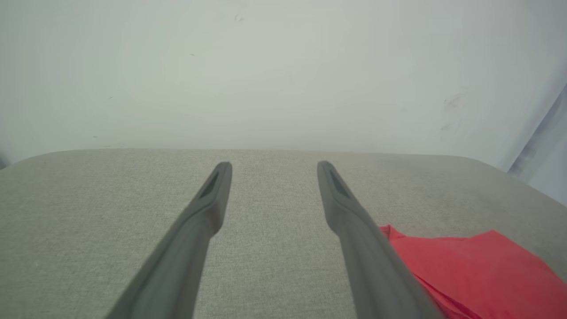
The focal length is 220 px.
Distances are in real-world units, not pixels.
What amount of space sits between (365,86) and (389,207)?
43.4 cm

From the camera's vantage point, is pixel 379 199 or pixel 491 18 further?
pixel 491 18

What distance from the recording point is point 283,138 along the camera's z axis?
672 millimetres

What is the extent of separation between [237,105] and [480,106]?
0.878m

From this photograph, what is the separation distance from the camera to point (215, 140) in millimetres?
638

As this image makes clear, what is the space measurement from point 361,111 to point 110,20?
692 millimetres

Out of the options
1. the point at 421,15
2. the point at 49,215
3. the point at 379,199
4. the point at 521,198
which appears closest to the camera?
the point at 49,215

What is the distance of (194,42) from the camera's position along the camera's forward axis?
20.25 inches

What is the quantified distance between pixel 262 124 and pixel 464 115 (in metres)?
0.743

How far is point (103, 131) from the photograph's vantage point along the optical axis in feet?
1.888

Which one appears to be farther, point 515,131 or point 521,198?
point 515,131

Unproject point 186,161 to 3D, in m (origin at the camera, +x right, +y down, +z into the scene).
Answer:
(-0.176, 0.019, 0.391)

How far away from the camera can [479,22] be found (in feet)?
2.050

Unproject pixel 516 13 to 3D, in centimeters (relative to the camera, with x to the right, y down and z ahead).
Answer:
(73.6, -43.4, 63.1)

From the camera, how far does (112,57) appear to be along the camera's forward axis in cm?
49.8

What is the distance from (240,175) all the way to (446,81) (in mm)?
743

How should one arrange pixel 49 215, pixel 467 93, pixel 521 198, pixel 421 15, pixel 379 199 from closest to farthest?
pixel 49 215
pixel 379 199
pixel 521 198
pixel 421 15
pixel 467 93

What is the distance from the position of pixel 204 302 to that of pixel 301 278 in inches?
3.63

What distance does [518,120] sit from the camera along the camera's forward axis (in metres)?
0.852

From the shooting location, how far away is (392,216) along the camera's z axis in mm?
310

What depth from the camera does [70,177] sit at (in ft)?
1.021

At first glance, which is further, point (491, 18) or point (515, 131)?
point (515, 131)

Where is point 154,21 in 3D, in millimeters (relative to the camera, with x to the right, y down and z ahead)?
(-292, -294, 480)
